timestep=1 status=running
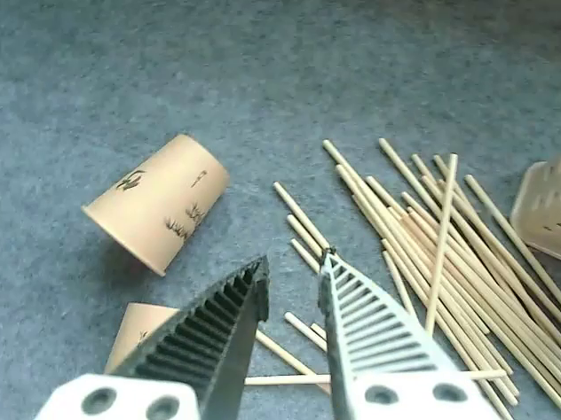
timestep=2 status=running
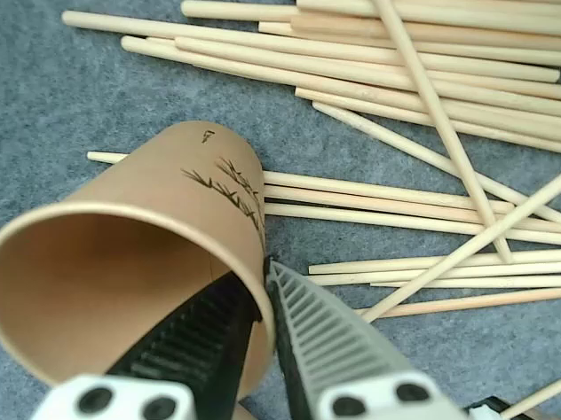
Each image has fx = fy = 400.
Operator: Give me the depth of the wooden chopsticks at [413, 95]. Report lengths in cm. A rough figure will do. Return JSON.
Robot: {"answer_cm": 16}
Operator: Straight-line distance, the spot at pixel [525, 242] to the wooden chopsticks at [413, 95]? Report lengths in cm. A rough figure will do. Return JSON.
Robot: {"answer_cm": 9}
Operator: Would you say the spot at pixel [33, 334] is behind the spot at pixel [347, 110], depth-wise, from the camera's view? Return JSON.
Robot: {"answer": false}
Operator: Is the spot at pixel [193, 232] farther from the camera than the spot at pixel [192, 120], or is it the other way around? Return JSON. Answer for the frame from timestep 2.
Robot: {"answer": "spot at pixel [192, 120]"}
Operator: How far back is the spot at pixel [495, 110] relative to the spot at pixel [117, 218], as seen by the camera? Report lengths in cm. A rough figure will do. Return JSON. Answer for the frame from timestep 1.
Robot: {"answer_cm": 9}
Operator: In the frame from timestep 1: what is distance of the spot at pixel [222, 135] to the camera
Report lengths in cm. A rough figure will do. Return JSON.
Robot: {"answer_cm": 34}
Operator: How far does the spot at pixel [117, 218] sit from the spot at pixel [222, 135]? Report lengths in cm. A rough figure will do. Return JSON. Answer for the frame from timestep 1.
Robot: {"answer_cm": 13}
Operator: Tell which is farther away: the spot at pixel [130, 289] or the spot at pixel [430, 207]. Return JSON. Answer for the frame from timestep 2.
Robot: {"answer": "spot at pixel [430, 207]"}
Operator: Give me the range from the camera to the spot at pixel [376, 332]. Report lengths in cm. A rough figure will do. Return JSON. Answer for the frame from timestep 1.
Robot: {"answer_cm": 9}
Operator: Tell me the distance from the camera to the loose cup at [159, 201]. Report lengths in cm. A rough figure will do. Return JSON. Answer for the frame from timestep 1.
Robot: {"answer_cm": 26}
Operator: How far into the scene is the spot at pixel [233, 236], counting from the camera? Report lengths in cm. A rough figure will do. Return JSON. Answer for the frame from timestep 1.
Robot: {"answer_cm": 32}
